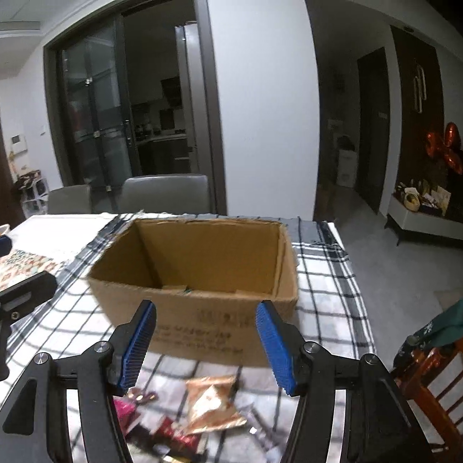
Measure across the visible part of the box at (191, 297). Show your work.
Physical size ≈ 19.6 cm
Edges: (187, 358), (197, 219)
Apparent size = sqrt((197 - 187)^2 + (358 - 219)^2) = 139 px
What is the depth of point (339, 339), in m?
0.27
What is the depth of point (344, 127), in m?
2.52
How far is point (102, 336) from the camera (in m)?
0.33
